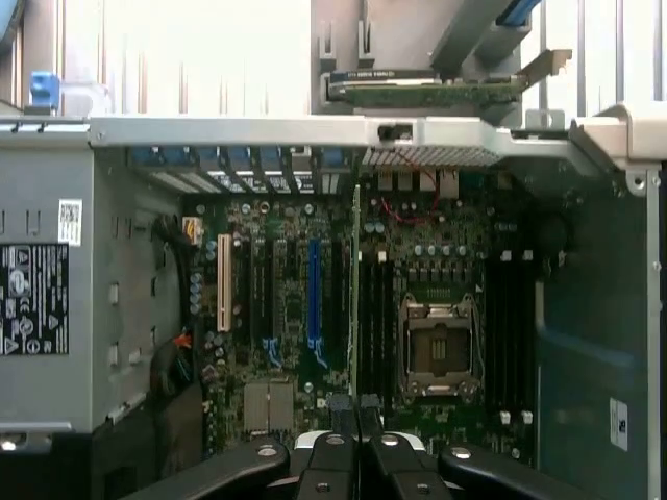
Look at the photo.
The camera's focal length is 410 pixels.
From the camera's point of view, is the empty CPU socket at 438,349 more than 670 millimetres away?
no

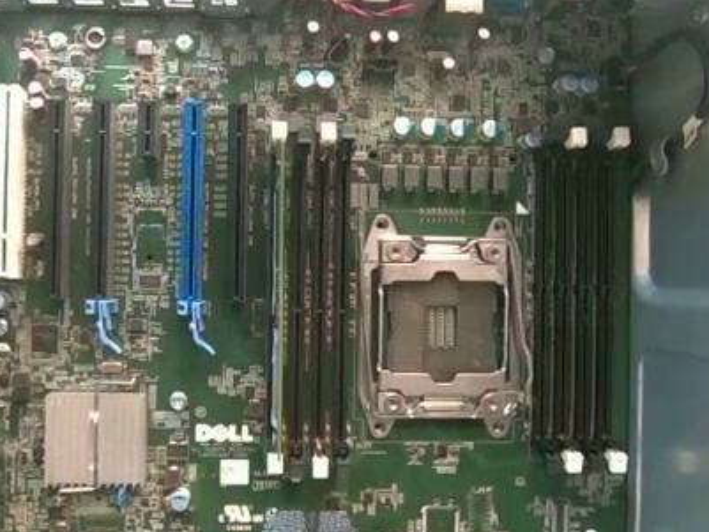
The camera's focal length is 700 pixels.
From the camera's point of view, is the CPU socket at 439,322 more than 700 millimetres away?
no

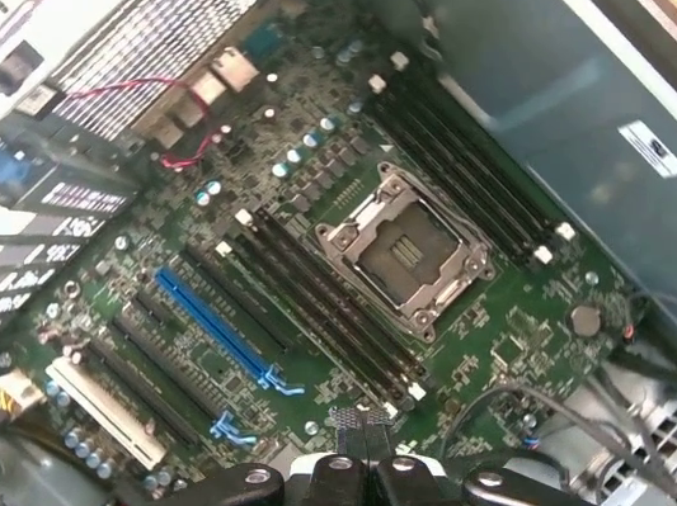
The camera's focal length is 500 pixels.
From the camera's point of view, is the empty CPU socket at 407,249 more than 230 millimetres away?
yes

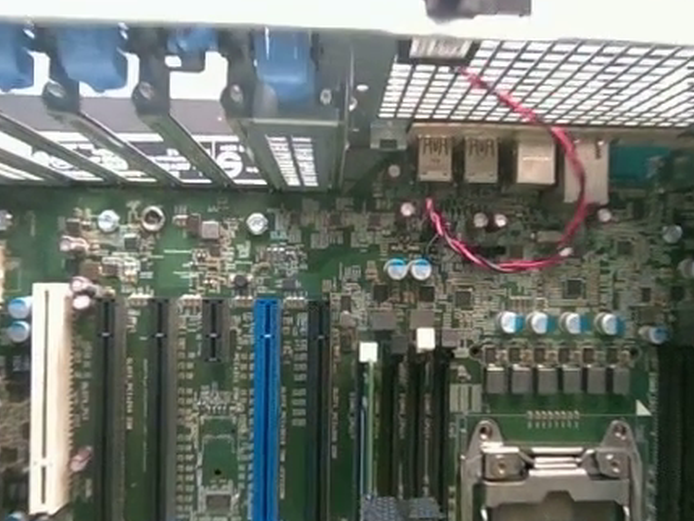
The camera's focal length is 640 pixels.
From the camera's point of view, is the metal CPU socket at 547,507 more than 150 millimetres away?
yes

